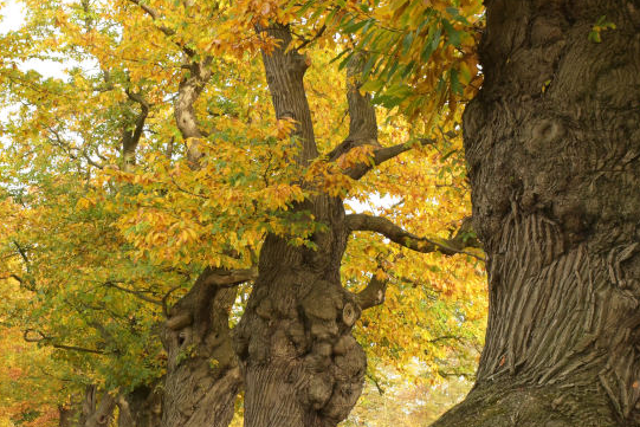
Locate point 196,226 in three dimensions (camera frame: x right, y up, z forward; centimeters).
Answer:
(-174, -18, 1078)

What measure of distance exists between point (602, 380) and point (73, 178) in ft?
55.6

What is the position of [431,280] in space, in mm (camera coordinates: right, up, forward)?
(2333, -1452, 16705)

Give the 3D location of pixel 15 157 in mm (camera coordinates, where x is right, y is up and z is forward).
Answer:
(-8886, 1657, 21818)

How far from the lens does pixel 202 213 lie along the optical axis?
1092cm

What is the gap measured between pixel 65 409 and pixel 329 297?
89.2ft

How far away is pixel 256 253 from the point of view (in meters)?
16.0

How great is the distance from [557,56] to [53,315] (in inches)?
578

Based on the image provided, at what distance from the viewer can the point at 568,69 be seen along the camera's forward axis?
22.4 feet

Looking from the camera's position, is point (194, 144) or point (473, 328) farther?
point (473, 328)

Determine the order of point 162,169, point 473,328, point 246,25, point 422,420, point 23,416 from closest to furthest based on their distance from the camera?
point 246,25 < point 162,169 < point 473,328 < point 23,416 < point 422,420

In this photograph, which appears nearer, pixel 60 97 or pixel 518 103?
pixel 518 103

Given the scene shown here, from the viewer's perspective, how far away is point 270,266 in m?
12.8

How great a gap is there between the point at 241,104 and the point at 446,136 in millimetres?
6552

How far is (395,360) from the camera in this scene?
1888 cm

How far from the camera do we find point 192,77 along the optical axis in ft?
56.2

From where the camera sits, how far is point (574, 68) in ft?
22.3

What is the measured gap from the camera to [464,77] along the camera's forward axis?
6.11 m

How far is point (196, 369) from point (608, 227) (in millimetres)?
11519

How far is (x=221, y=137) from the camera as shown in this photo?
38.3 ft

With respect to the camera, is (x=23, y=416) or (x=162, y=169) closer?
(x=162, y=169)

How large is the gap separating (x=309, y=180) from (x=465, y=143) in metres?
3.76

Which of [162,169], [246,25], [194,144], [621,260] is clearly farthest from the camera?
[194,144]
